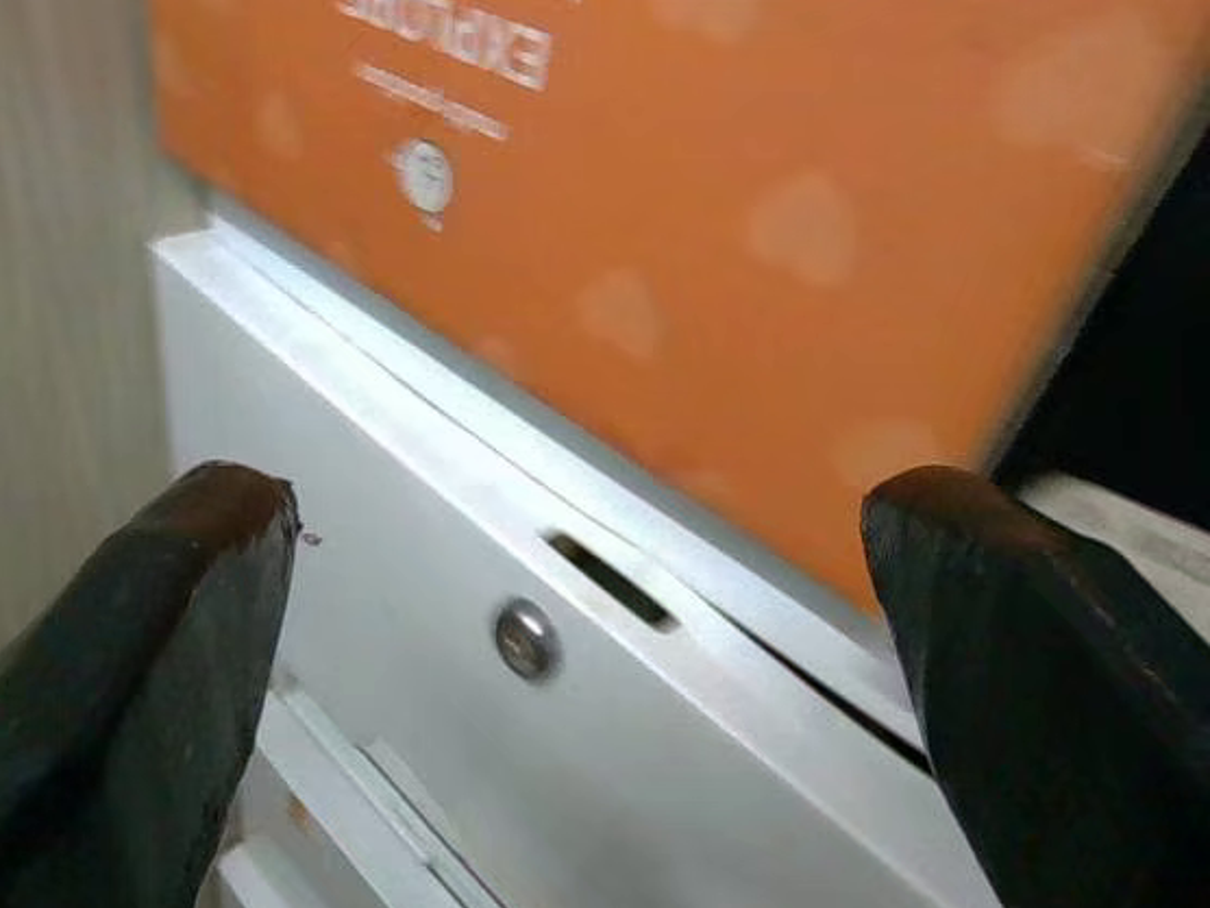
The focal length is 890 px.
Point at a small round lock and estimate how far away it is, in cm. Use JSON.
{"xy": [523, 639], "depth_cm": 21.5}
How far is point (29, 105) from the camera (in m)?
0.262
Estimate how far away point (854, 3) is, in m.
0.126
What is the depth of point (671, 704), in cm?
18.7
